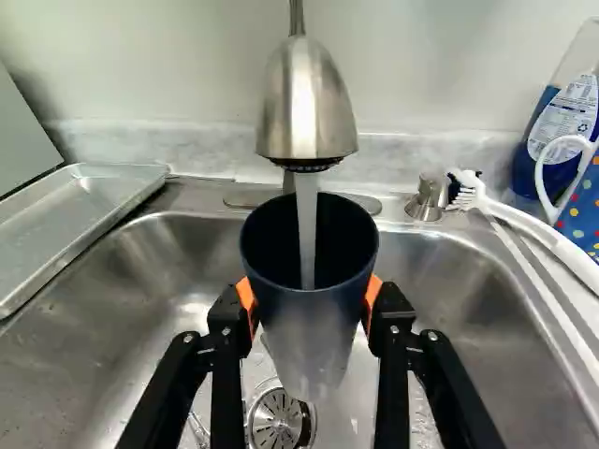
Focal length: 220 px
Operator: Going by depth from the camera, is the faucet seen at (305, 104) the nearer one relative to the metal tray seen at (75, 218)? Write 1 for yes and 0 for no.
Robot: 1
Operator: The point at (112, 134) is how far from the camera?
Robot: 42.0 centimetres
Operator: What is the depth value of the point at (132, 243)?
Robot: 33.9 centimetres
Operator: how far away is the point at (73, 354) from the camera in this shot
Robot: 27.2 centimetres
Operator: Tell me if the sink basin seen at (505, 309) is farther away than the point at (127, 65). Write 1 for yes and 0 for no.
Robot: 0
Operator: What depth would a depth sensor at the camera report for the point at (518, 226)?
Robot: 30.4 centimetres
